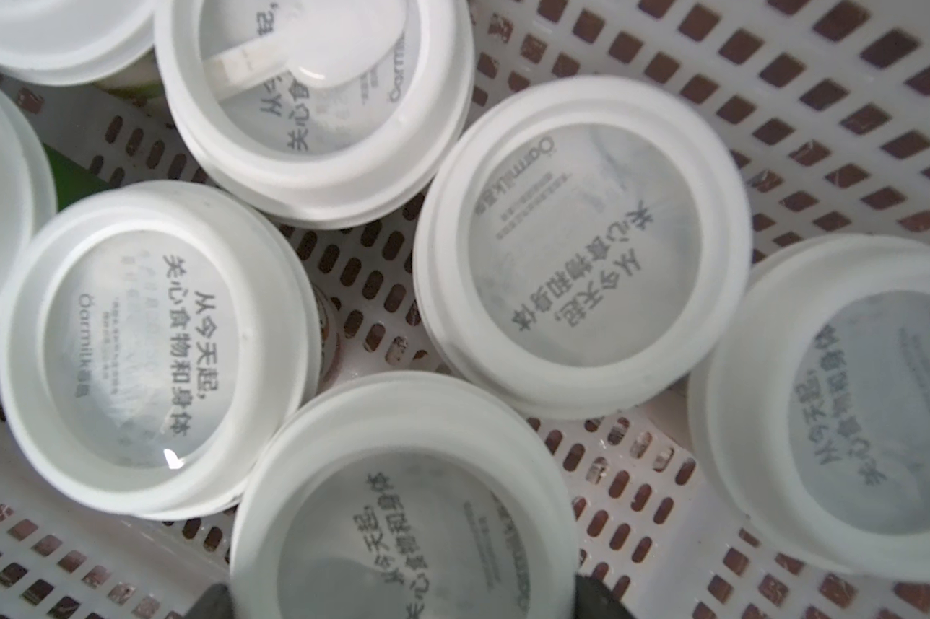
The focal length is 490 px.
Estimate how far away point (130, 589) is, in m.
0.177
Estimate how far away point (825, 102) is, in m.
0.109
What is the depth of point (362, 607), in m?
0.098
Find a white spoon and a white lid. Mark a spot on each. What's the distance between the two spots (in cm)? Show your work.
White spoon: at (341, 17), depth ~ 10.7 cm
White lid: at (582, 231), depth ~ 10.9 cm
Difference in the image plane ~ 6.9 cm
Depth difference = 10.9 - 10.7 = 0.2 cm
Distance = sqrt(difference in the image plane**2 + depth difference**2) = sqrt(6.9**2 + 0.2**2) = 6.9 cm
